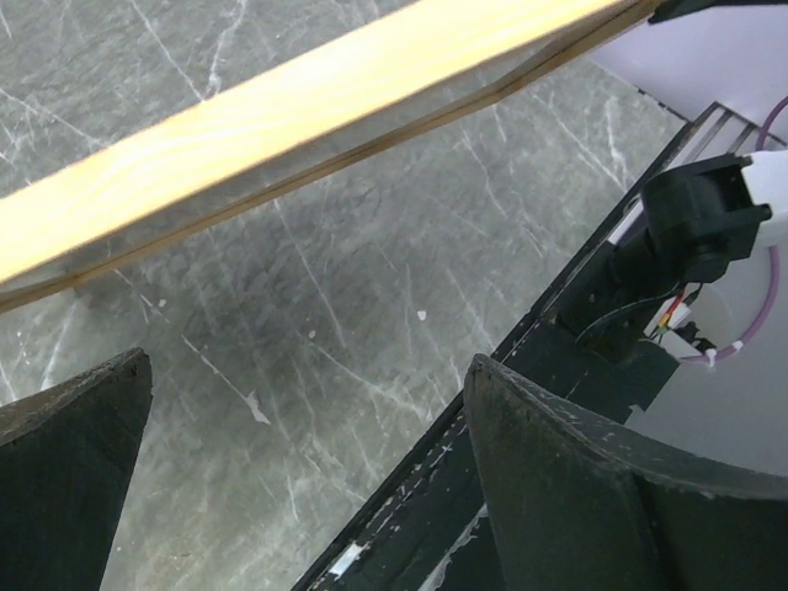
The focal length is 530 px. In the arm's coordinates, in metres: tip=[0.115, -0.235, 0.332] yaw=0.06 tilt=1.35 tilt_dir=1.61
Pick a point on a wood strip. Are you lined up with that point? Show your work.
Wood strip: pixel (434, 40)
Spot straight below the gripper: (282, 492)
Gap right in the image ≈ 0.033 m
Gap up in the image ≈ 0.090 m
Image right, in the arm's axes = (cos(yaw), sin(yaw)) = (cos(0.06), sin(0.06)) = (0.998, 0.060)
Image up, in the arm's axes = (-sin(yaw), cos(yaw)) = (-0.060, 0.998)
Move = gap right × image right + gap up × image up = 0.033 × (0.998, 0.060) + 0.090 × (-0.060, 0.998) = (0.028, 0.092) m
New position = tip + move = (0.115, -0.235) + (0.028, 0.092) = (0.143, -0.143) m
Length of the move = √(0.028² + 0.092²) = 0.096 m
Lined up (within 0.02 m)? 0.096 ≥ 0.02, so no
